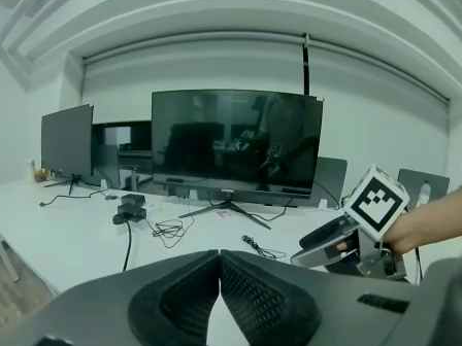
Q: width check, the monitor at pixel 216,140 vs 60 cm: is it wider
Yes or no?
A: No.
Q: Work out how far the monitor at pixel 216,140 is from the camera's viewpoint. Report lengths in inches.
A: The monitor at pixel 216,140 sits about 21.2 in away.
